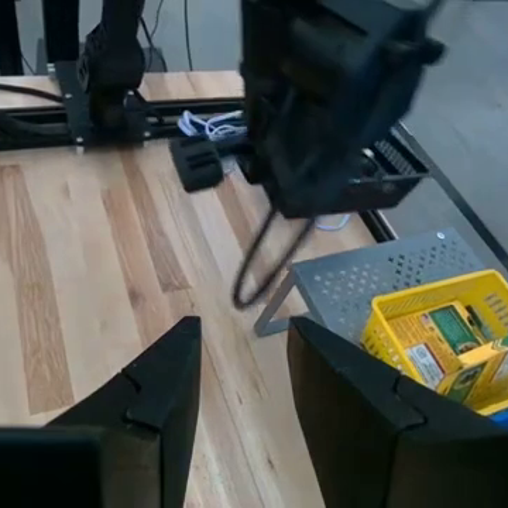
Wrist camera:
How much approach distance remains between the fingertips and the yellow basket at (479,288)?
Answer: 309 millimetres
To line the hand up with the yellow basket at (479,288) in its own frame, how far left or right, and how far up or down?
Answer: 258 millimetres to the right, 130 millimetres down
